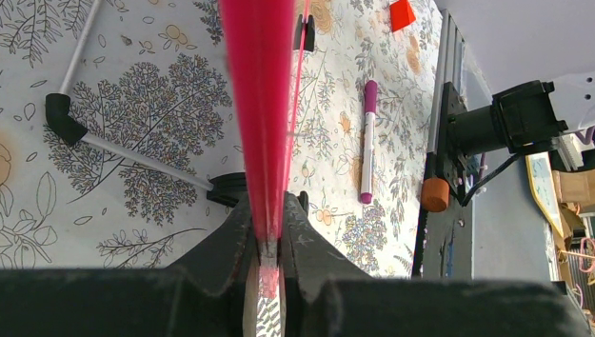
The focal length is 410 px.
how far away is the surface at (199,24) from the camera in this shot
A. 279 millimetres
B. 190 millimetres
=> A
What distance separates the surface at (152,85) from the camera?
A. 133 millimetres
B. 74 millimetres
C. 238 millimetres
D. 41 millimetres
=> C
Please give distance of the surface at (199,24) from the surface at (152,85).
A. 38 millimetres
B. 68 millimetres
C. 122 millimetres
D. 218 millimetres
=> B
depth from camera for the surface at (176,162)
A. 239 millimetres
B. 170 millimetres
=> A
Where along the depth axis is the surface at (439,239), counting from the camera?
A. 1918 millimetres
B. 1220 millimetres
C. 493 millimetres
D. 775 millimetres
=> C
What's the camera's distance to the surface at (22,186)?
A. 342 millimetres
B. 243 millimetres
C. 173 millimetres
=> C
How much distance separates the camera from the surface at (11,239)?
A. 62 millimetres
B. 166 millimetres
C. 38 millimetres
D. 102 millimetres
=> B
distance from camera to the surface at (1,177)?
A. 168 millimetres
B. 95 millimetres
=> A
